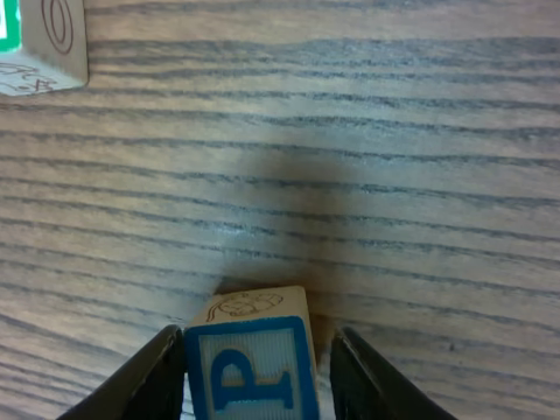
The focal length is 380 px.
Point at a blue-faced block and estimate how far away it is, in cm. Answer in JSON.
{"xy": [250, 348], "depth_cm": 8.5}
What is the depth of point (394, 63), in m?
0.111
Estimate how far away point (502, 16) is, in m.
0.107
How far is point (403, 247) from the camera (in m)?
0.112
